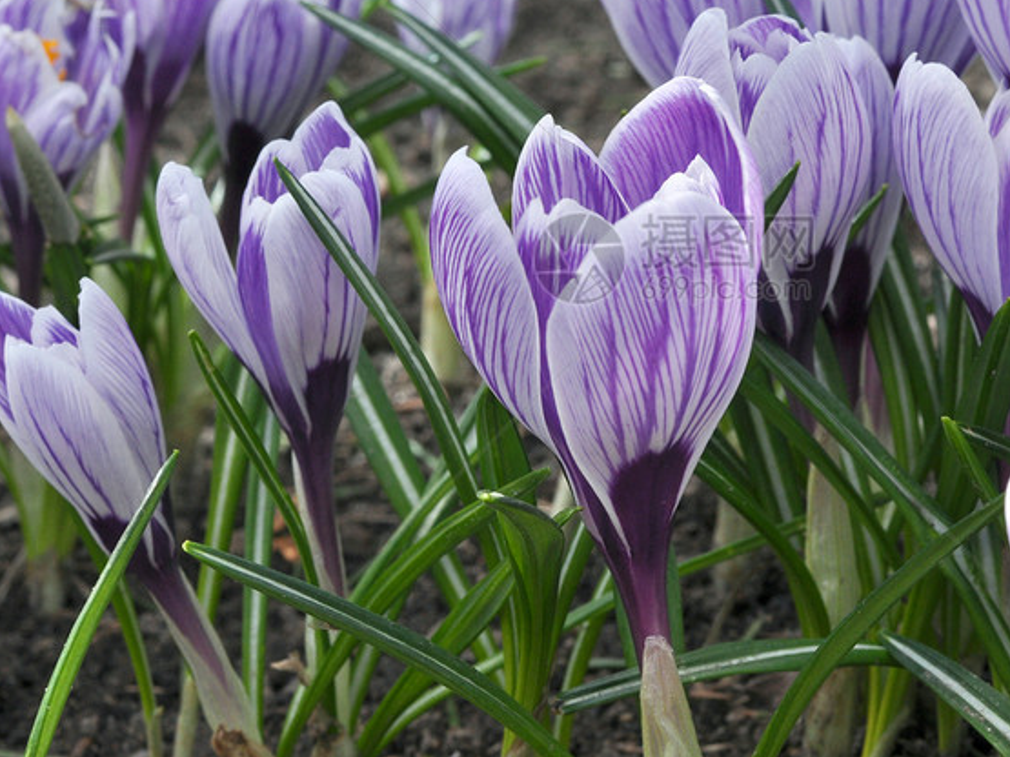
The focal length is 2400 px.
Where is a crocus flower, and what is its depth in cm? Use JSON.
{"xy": [610, 308], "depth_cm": 35.4}
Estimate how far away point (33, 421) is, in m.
0.41
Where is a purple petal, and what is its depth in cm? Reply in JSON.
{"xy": [652, 353], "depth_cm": 35.8}
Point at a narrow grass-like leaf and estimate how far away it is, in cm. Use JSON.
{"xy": [392, 332], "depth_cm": 41.7}
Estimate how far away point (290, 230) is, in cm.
40.9
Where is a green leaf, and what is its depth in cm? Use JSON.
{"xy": [723, 668], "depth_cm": 41.8}
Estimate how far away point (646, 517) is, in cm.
38.1
